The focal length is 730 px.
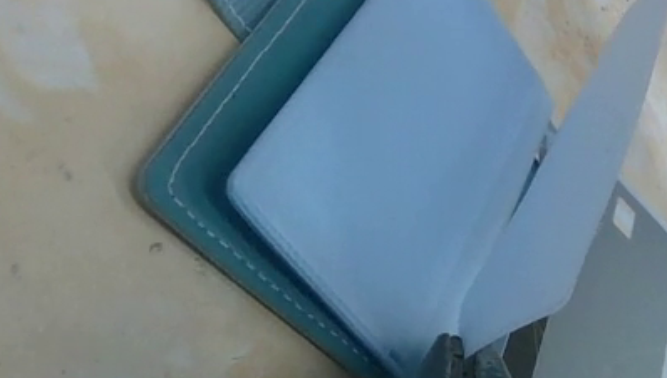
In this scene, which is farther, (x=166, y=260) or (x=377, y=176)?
(x=377, y=176)

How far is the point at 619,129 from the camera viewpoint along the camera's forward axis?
5.64 inches

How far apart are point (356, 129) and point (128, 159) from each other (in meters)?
0.043

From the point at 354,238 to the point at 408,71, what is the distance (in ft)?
0.144

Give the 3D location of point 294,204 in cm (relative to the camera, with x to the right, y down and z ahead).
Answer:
(-0.6, 0.3, 13.2)

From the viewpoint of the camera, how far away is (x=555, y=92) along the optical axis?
0.726 ft

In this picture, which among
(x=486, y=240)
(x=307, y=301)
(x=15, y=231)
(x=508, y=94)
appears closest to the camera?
(x=15, y=231)

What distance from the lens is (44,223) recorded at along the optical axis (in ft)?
0.382

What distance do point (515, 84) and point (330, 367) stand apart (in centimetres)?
9.3

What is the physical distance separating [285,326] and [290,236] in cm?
1.8

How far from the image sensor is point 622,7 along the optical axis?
270 mm

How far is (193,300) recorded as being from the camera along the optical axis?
0.416ft

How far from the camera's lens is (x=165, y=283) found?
0.125 meters

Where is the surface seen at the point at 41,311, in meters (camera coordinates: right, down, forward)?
(-0.042, 0.018, 0.112)

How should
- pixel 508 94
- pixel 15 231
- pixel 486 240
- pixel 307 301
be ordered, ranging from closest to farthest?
pixel 15 231
pixel 307 301
pixel 486 240
pixel 508 94

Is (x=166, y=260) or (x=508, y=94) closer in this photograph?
(x=166, y=260)

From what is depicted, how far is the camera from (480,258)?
0.162 meters

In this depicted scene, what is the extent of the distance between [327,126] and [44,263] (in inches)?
2.15

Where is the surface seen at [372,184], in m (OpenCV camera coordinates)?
(0.008, -0.001, 0.147)

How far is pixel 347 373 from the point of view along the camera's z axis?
0.141m

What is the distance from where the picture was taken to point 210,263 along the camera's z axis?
13.0 centimetres
